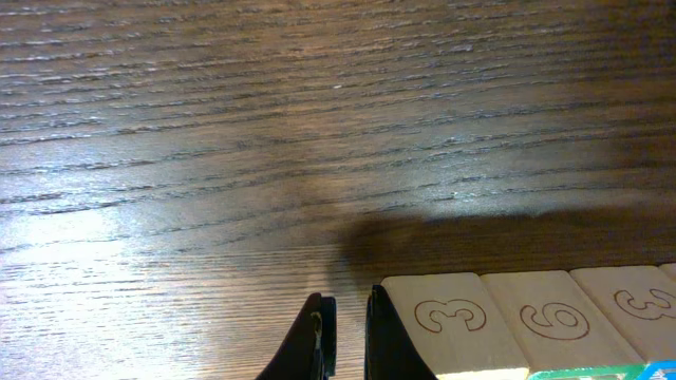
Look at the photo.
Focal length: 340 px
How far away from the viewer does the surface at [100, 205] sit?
Around 8.0 cm

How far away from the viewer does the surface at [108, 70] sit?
Around 6.6 cm

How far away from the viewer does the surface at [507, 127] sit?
Around 7.8 cm

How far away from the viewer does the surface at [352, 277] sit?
Around 10.0 cm

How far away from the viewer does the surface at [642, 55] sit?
Around 7.2 cm

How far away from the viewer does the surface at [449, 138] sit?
Around 7.9 cm

